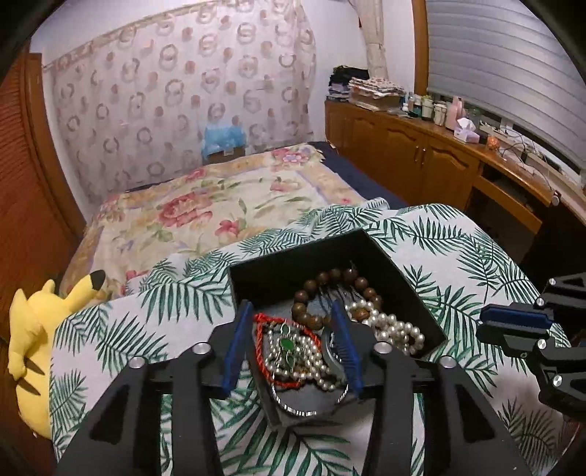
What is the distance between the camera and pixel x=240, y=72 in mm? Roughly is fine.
1374 millimeters
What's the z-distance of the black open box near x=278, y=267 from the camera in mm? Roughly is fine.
193 millimeters
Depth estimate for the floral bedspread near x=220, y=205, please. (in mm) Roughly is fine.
898 millimeters
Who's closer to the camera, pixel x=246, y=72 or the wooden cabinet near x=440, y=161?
the wooden cabinet near x=440, y=161
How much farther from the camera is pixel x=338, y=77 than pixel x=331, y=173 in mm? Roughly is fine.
476 millimeters
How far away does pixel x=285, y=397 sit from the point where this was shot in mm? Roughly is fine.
149 millimeters
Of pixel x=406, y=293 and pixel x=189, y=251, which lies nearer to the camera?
pixel x=406, y=293
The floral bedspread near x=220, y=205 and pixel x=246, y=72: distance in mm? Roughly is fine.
1352 millimeters
